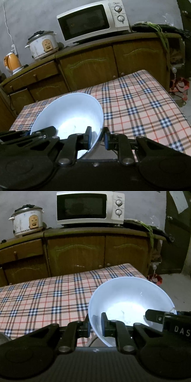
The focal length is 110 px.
Estimate, in the real 3D scene, the distance from the microwave located at [90, 207] to the dark door located at [176, 232].
a. 139.2 centimeters
b. 69.6 centimeters
=> a
Give an estimate of the distance between point [17, 308] and point [70, 204].
a. 40.1 centimeters
b. 63.6 centimeters
c. 25.3 centimeters
d. 100.9 centimeters
=> b
Is the camera more than 40 centimeters away from the rice cooker located at [26, 220]?
a. Yes
b. No
=> a
Give the depth of point [118, 276] relative to the camera.
a. 57.4 centimeters
b. 33.7 centimeters
=> a
Any idea how far the plaid tablecloth located at [38, 296] is from the white bowl located at [129, 298]?
a. 38.1 centimeters
b. 18.6 centimeters
=> a
Is the white bowl located at [129, 298] less than 10 centimeters out from the lens?
a. No
b. Yes
=> a
Which object lies further away from the lens, the dark door located at [176, 232] or point [70, 204]?
a. the dark door located at [176, 232]
b. point [70, 204]
=> a
